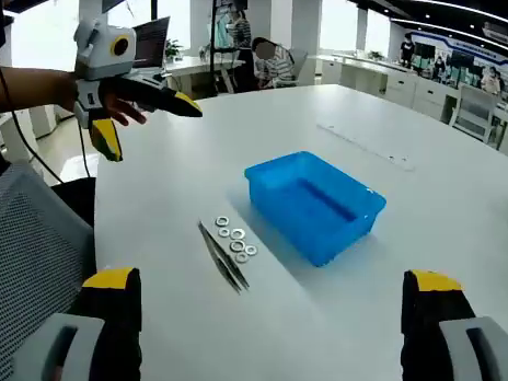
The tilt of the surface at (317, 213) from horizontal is 1°.
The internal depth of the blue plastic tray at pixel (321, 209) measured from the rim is 5.3 cm.
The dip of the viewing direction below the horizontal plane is 37°.
